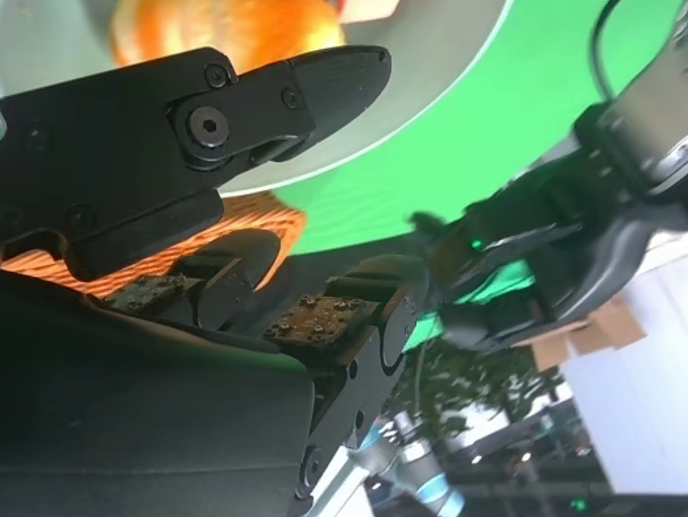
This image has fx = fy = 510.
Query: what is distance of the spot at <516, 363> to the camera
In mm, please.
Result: 4463
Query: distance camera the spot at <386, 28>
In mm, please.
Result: 271
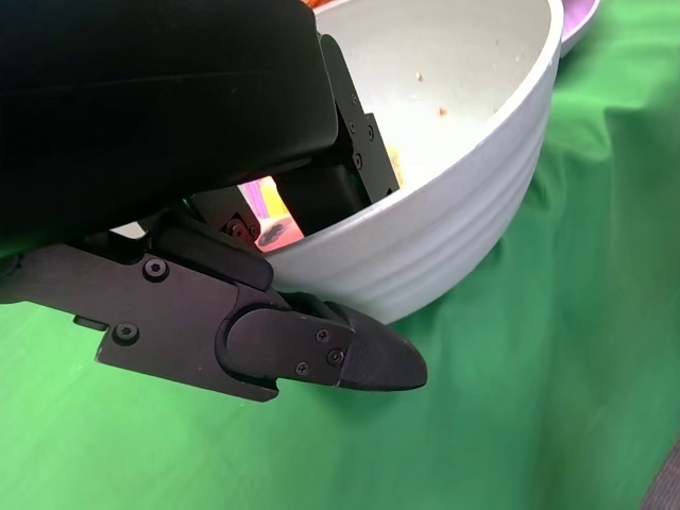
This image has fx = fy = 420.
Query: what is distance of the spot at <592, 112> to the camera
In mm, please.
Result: 230
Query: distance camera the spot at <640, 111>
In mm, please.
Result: 223
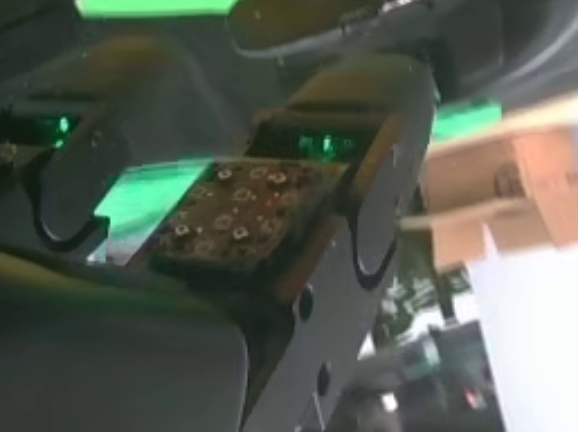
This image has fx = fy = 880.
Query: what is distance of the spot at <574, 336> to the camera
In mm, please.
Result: 2664
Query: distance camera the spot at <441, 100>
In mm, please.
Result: 306
